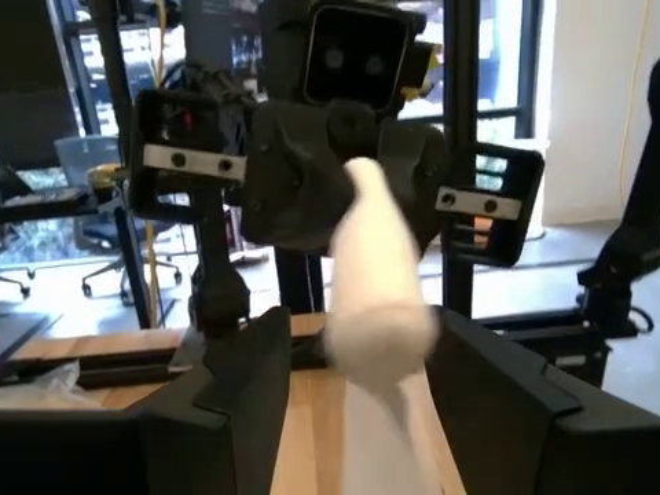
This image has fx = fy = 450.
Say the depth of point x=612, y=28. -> 2.92 metres
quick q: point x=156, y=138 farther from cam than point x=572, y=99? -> No
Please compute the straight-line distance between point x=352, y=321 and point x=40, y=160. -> 3.52 metres
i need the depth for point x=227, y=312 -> 0.63 metres
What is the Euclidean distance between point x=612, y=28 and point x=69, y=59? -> 3.50 metres
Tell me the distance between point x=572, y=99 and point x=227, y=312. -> 3.22 metres
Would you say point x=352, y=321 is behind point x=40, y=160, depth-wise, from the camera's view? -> No
